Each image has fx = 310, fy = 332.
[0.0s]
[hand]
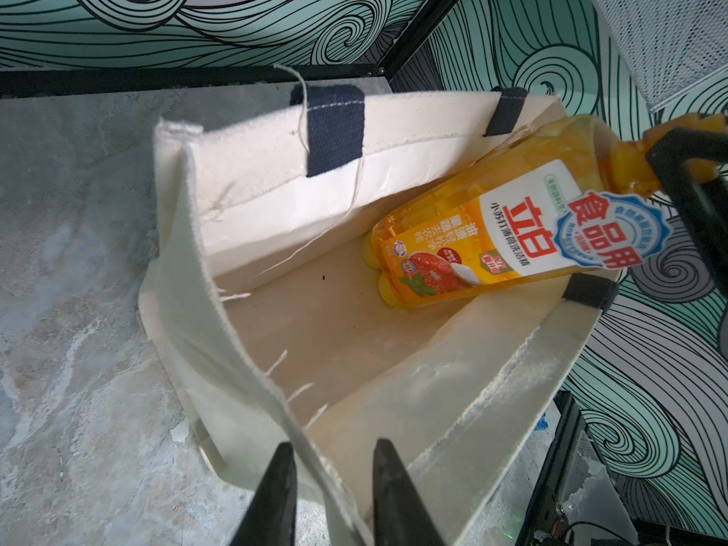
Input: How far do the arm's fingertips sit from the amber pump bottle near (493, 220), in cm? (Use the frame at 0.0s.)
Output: 19.2 centimetres
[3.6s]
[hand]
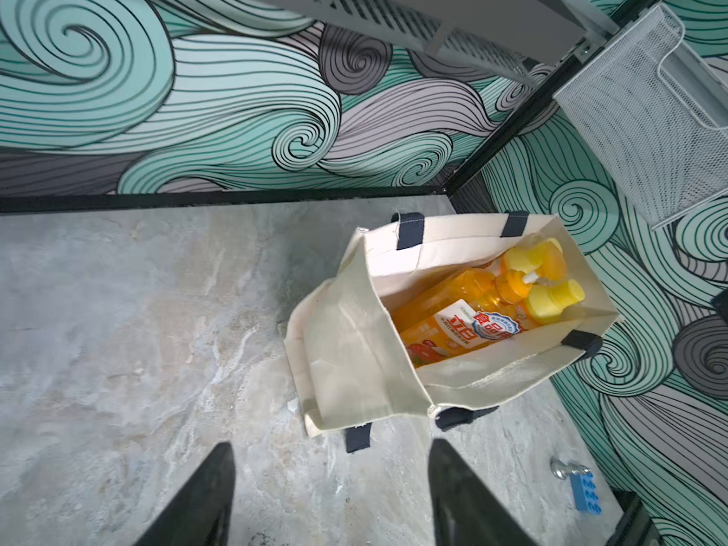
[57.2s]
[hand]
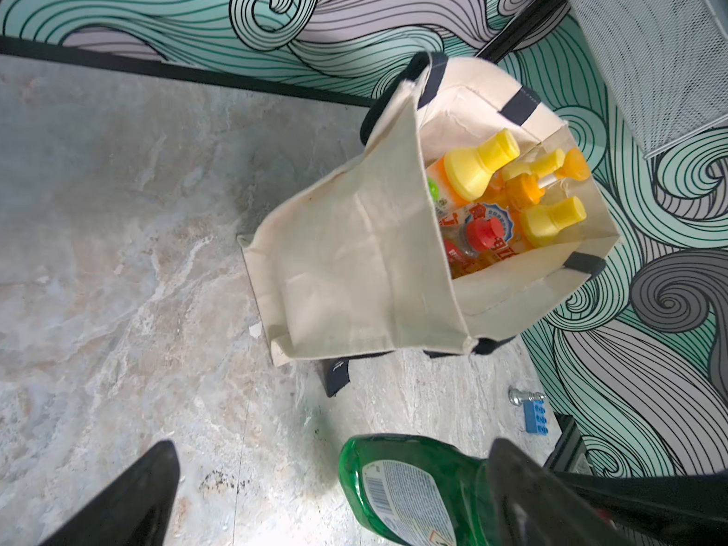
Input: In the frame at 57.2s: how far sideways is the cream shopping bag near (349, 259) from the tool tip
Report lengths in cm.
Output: 1.3 centimetres right
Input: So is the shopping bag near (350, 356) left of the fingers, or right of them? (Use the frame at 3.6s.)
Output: right
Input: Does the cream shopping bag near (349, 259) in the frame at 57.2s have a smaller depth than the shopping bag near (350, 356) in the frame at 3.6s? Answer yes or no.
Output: yes
